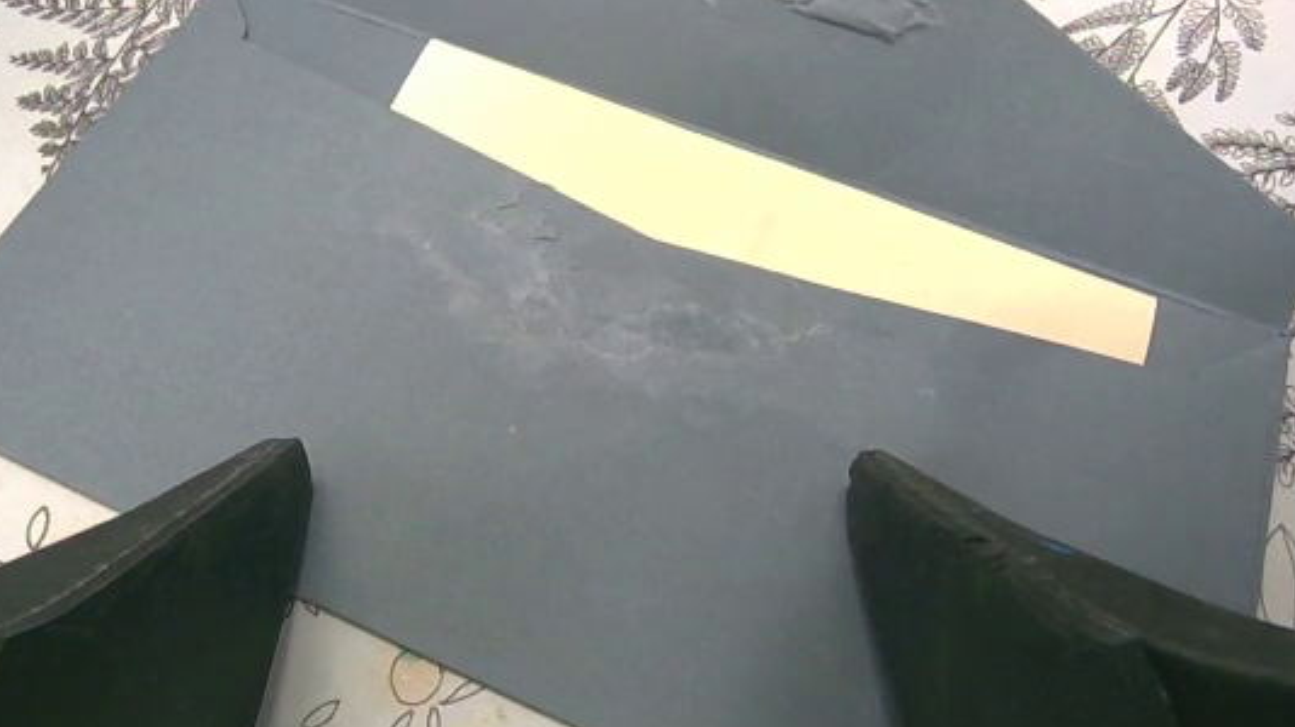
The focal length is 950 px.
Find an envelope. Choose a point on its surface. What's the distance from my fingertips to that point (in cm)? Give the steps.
Where the fingertips would meet: pixel (576, 470), depth ≈ 14.9 cm
Envelope: pixel (590, 238), depth ≈ 17.2 cm
Forward = object depth - fingertip depth = 17.2 - 14.9 = 2.3 cm
Right of the fingertips ≈ 0.2 cm
Down from the fingertips ≈ -3.9 cm
Distance = sqrt(forward^2 + right^2 + down^2) = sqrt(2.3^2 + 0.2^2 + (-3.9)^2) = 4.5 cm
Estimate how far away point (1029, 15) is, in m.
0.173
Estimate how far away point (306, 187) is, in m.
0.178
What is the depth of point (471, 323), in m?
0.165
